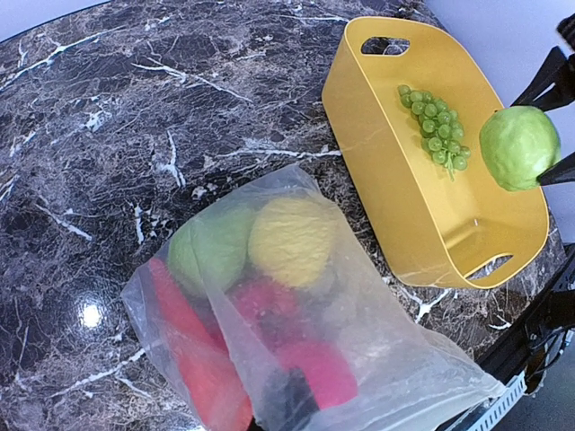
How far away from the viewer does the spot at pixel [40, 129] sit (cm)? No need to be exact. Along the camera's viewing axis, the spot at pixel [40, 129] is 29 centimeters out.
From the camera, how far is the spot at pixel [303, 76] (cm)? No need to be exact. From the viewpoint of this photo, the spot at pixel [303, 76] is 39 centimeters away.
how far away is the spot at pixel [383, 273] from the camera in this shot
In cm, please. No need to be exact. Relative to the camera, the spot at pixel [383, 273] sits at a depth of 33 centimeters.
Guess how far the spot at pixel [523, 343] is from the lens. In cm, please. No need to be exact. The spot at pixel [523, 343] has a depth from the camera of 35 centimeters.
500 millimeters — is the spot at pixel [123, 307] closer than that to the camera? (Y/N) Y
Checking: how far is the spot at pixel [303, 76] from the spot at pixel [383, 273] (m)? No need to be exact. distance from the spot at pixel [303, 76] to the spot at pixel [383, 273] is roughly 0.27 meters
